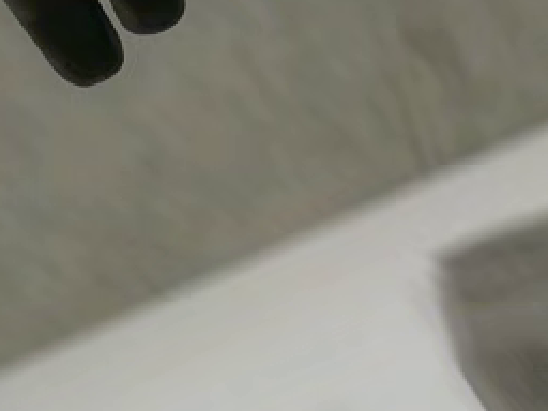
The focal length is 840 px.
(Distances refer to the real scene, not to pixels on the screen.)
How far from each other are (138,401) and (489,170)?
0.331 m

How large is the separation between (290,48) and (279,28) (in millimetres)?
16

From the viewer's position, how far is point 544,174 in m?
0.633

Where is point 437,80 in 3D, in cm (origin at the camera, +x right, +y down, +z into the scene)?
(13.4, -10.2, 68.4)

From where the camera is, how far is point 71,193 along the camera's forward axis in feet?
2.124

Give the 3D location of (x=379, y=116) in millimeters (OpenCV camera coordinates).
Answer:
(87, -71, 680)

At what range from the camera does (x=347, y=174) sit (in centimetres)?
68.5

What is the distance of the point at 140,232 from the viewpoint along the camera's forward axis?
26.05 inches

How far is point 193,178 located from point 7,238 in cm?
14.1

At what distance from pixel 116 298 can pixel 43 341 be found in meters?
0.062

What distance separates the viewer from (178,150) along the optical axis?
2.149ft

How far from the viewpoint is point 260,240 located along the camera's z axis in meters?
0.681

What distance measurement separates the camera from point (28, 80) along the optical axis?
626 mm

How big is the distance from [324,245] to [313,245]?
1.1 centimetres

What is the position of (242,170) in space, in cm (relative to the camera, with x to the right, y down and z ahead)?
(-2.2, -2.7, 66.7)

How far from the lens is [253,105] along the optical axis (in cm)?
65.9

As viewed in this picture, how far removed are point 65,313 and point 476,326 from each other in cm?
32.7

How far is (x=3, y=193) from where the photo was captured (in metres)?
0.639
